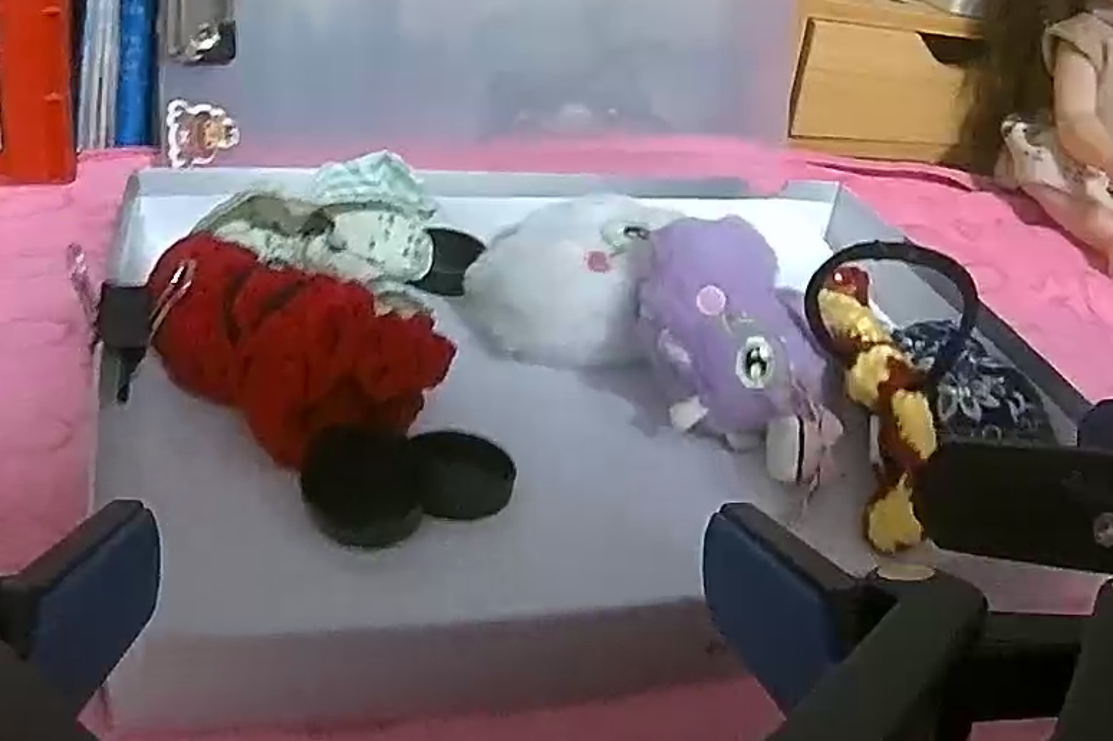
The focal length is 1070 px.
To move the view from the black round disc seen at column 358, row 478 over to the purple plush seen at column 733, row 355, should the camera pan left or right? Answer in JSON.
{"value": "right"}

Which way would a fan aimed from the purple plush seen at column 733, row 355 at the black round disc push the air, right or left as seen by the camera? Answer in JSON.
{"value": "left"}

